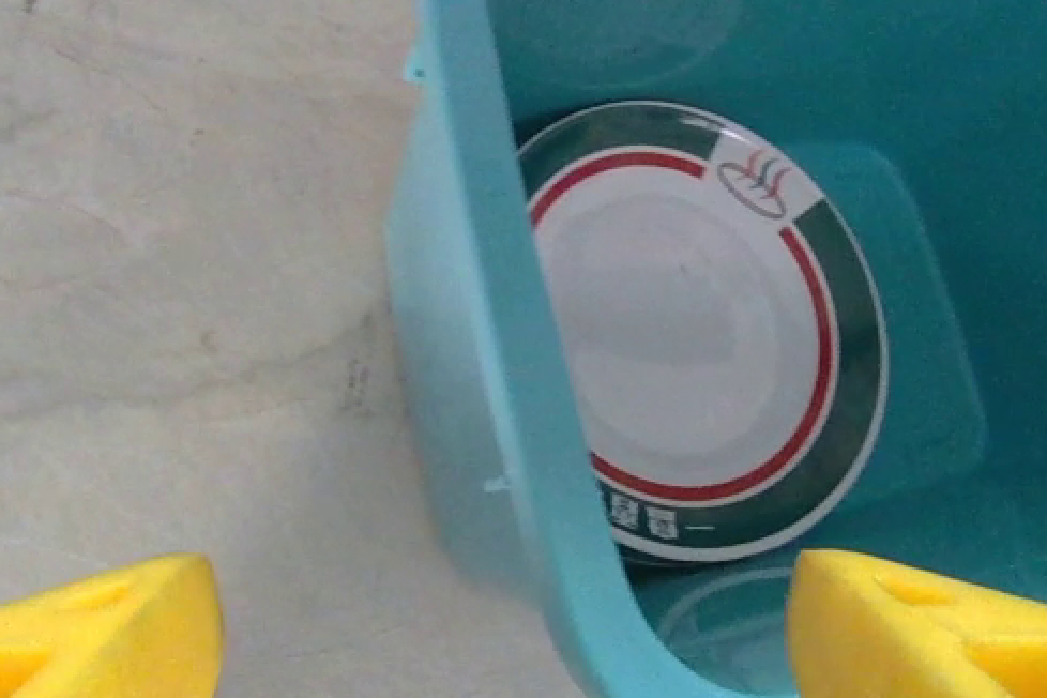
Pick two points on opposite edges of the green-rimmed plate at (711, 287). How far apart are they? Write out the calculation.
True size: about 18.0 cm
Opposite edges: (663, 103), (777, 545)
Size in the image = sqrt((777 - 663)^2 + (545 - 103)^2) = 456 px
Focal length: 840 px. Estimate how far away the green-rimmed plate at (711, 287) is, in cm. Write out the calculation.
Depth = focal length * true size / size in the image = 840 * 18.0 / 456 = 33.2 cm
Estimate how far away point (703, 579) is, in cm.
29.8
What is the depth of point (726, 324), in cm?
34.8
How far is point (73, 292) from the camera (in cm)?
31.1
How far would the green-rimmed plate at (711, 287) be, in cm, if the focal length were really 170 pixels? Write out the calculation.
Depth = focal length * true size / size in the image = 170 * 18.0 / 456 = 6.7 cm
